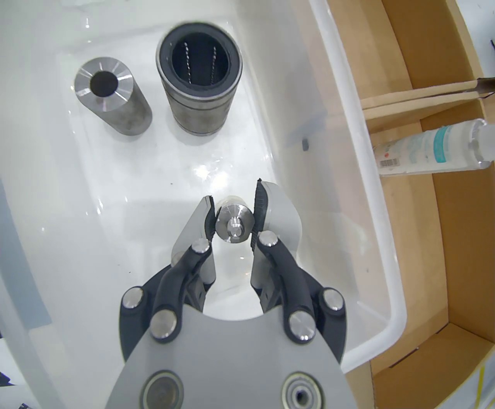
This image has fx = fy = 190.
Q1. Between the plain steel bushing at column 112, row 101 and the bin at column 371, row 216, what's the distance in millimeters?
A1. 175

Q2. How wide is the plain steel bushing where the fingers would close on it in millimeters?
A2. 36

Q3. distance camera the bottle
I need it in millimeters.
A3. 152

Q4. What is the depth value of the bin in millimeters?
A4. 101

